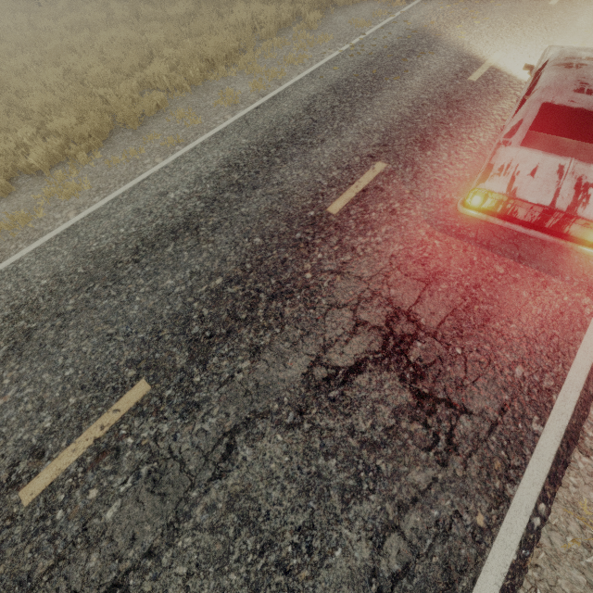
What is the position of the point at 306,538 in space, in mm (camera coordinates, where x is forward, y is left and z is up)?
(2652, -87, -2167)

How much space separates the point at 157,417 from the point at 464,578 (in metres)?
3.20

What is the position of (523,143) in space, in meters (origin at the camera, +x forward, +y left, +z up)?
(3.79, -2.89, 1.96)

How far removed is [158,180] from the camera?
5637mm

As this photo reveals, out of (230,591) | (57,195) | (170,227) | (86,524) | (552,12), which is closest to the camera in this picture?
(230,591)

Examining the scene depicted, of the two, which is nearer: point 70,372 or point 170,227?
point 70,372

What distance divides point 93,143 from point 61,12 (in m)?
10.7

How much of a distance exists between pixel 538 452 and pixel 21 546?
4.99 metres

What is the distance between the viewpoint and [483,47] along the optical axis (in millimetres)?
7172

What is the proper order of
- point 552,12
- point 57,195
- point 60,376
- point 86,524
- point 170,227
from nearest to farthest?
point 86,524 < point 60,376 < point 170,227 < point 57,195 < point 552,12

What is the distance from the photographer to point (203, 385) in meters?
3.40

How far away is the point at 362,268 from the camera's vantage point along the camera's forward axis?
4082mm

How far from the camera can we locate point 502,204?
11.7ft

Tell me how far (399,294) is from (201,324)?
259 cm

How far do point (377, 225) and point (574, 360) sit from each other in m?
2.85

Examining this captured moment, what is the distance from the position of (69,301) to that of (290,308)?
10.5 feet

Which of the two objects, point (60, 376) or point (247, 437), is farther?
point (60, 376)

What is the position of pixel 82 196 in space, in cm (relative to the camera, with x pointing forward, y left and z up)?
(586, 422, 197)

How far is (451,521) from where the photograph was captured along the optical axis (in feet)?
8.77

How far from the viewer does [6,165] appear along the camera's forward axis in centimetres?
614

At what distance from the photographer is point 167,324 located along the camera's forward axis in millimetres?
3855

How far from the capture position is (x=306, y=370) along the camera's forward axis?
3.41 m

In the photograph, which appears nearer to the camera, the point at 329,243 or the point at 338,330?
the point at 338,330
